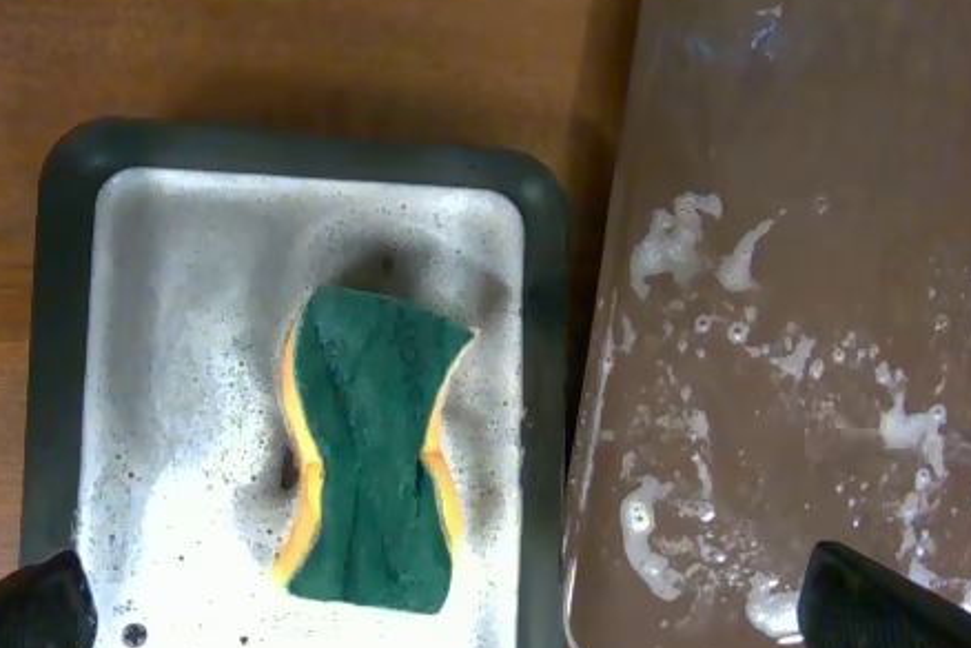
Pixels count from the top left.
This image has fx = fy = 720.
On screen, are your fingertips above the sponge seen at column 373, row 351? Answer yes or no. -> No
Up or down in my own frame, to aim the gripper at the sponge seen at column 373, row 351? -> Down
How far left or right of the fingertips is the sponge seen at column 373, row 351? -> 29 millimetres to the left
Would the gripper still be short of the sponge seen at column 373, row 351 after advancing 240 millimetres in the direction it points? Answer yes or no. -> No
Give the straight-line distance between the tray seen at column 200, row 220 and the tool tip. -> 232 millimetres
